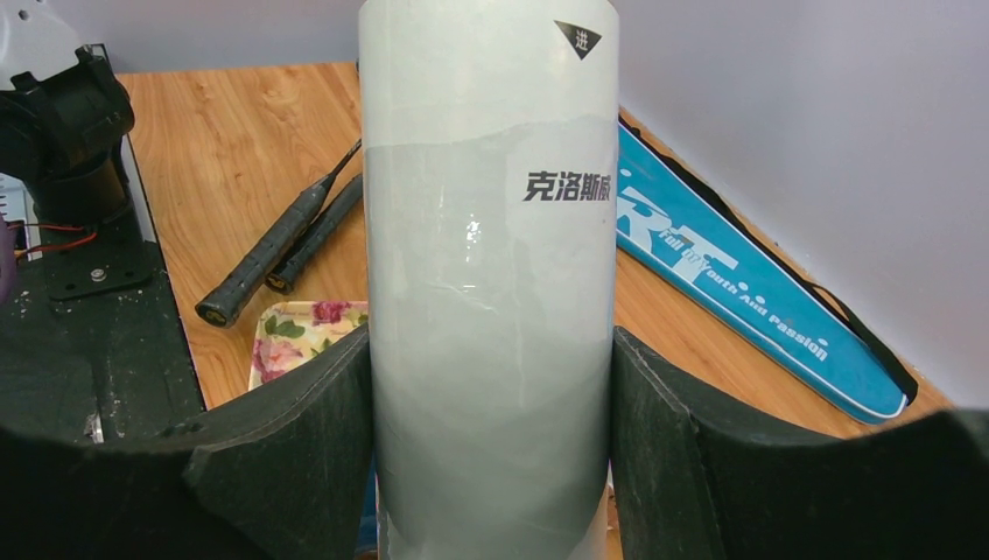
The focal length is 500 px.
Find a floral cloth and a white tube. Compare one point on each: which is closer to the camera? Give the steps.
Floral cloth: pixel (300, 326), depth ≈ 43.5 cm
White tube: pixel (489, 75), depth ≈ 8.9 cm
Depths: 8.9 < 43.5
Closer to the camera: white tube
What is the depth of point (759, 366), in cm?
53.6
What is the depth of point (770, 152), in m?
0.699
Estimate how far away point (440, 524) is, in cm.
10.6
